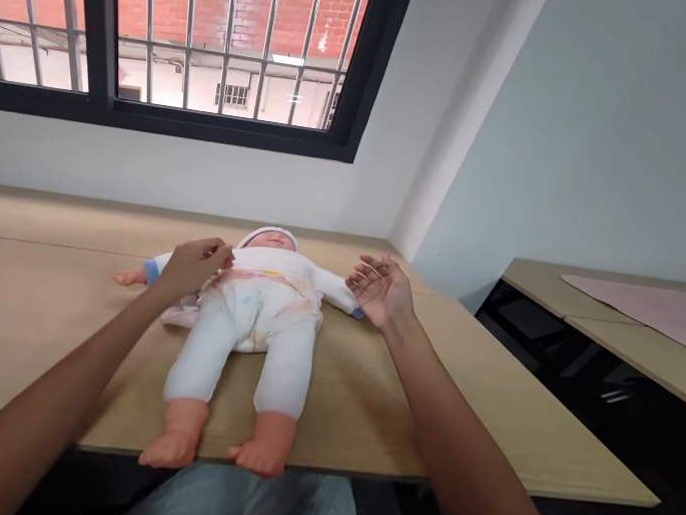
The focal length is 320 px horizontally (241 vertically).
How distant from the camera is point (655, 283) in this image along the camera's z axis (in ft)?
4.36

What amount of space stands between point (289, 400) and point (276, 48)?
16.772 ft

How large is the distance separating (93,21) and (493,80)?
3.083 feet

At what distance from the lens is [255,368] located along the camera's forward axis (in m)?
0.40

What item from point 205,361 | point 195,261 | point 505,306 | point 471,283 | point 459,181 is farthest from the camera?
point 505,306

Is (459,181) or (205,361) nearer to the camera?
(205,361)

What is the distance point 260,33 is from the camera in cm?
322.8

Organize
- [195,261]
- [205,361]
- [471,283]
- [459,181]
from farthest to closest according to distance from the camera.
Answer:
[471,283]
[459,181]
[195,261]
[205,361]

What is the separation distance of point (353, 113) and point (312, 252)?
506mm

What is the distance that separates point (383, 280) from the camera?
47.4 centimetres

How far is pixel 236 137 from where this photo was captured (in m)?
0.81

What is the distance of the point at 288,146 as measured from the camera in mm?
843

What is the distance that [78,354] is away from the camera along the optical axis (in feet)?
0.87

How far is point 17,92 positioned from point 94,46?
0.25 metres

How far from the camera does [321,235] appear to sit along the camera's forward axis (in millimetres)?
1017

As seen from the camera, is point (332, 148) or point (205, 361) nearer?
point (205, 361)

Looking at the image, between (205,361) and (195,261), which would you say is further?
(195,261)

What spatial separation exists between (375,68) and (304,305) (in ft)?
2.56

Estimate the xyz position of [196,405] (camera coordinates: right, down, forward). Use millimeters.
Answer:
(-137, 183, 298)

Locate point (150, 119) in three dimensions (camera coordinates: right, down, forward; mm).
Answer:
(-518, -496, 744)

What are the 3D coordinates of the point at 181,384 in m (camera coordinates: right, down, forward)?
(-0.156, 0.163, 0.304)

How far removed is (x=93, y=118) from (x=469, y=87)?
3.100 feet

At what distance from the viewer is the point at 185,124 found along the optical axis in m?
0.77
